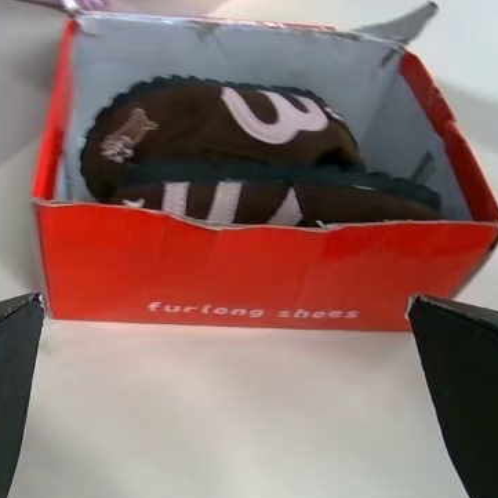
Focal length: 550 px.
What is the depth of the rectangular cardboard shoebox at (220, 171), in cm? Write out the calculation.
Real span ≈ 20.0 cm
Endpoints: (34, 175), (478, 166)
Span in pixels = √((478 − 34)² + (175 − 166)²) = 444 px
Distance = focal length × real span ÷ span in pixels = 550 × 20.0 ÷ 444 = 24.8 cm
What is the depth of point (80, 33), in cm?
30.4
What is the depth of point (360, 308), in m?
0.26
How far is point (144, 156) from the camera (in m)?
0.27
